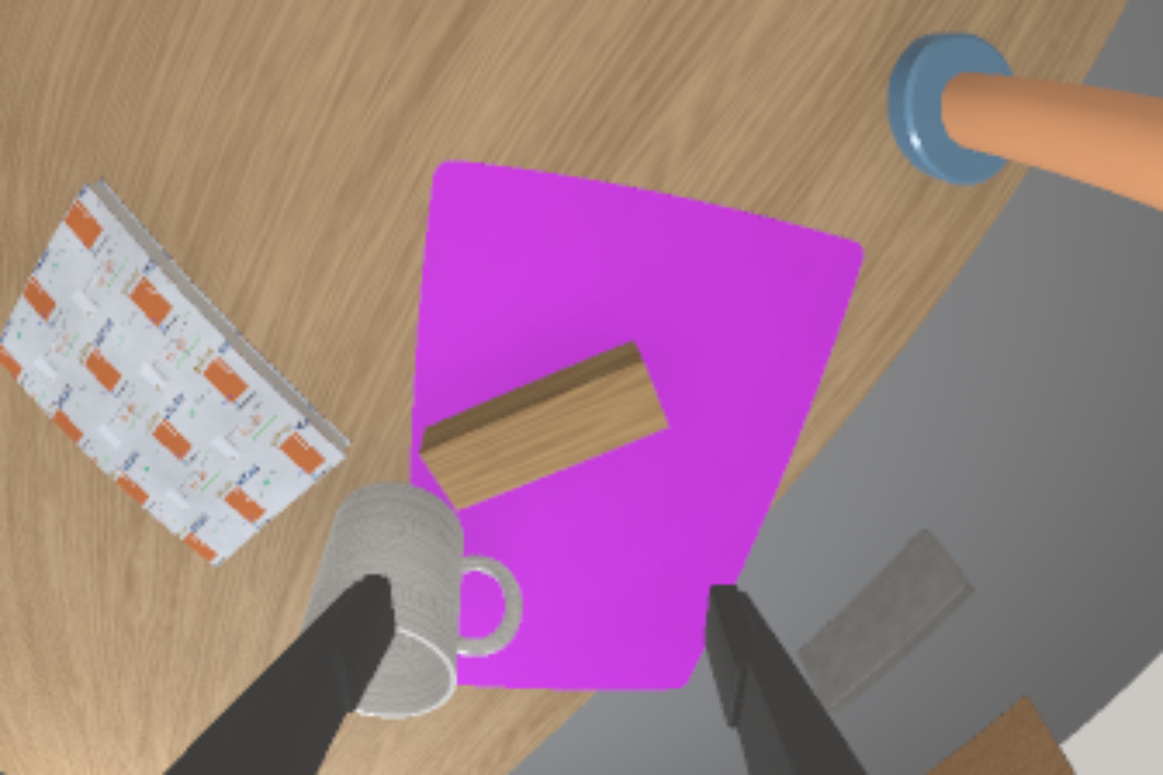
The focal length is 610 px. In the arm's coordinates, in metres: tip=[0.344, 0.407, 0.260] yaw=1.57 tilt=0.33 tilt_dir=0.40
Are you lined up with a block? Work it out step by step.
Block: pixel (545, 427)
Where the gripper would land: (524, 294)
Offset right in the image ≈ 0.008 m
Offset up in the image ≈ -0.064 m
Image right, in the arm's axes = (cos(yaw), sin(yaw)) = (cos(1.57), sin(1.57)) = (0.001, 1.000)
Image up, in the arm's axes = (-sin(yaw), cos(yaw)) = (-1.000, 0.001)
Move = offset right × image right + offset up × image up = 0.008 × (0.001, 1.000) + (-0.064) × (-1.000, 0.001) = (0.064, 0.008) m
New position = tip + move = (0.344, 0.407) + (0.064, 0.008) = (0.408, 0.415) m
Distance to move = √(0.064² + 0.008²) = 0.064 m
Lined up (within 0.02 m)? 0.064 ≥ 0.02, so no
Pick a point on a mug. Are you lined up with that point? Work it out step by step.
Mug: pixel (424, 593)
Where the gripper would land: (524, 294)
Offset right in the image ≈ -0.060 m
Offset up in the image ≈ -0.127 m
Image right, in the arm's axes = (cos(yaw), sin(yaw)) = (cos(1.57), sin(1.57)) = (0.001, 1.000)
Image up, in the arm's axes = (-sin(yaw), cos(yaw)) = (-1.000, 0.001)
Move = offset right × image right + offset up × image up = -0.060 × (0.001, 1.000) + (-0.127) × (-1.000, 0.001) = (0.127, -0.060) m
New position = tip + move = (0.344, 0.407) + (0.127, -0.060) = (0.471, 0.347) m
Distance to move = √(0.127² + (-0.060)²) = 0.140 m
Lined up (within 0.02 m)? 0.140 ≥ 0.02, so no
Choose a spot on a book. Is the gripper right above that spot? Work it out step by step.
Book: pixel (160, 382)
Where the gripper would land: (524, 294)
Offset right in the image ≈ -0.216 m
Offset up in the image ≈ -0.028 m
Image right, in the arm's axes = (cos(yaw), sin(yaw)) = (cos(1.57), sin(1.57)) = (0.001, 1.000)
Image up, in the arm's axes = (-sin(yaw), cos(yaw)) = (-1.000, 0.001)
Move = offset right × image right + offset up × image up = -0.216 × (0.001, 1.000) + (-0.028) × (-1.000, 0.001) = (0.028, -0.216) m
New position = tip + move = (0.344, 0.407) + (0.028, -0.216) = (0.372, 0.191) m
Distance to move = √(0.028² + (-0.216)²) = 0.218 m
Lined up (within 0.02 m)? 0.218 ≥ 0.02, so no
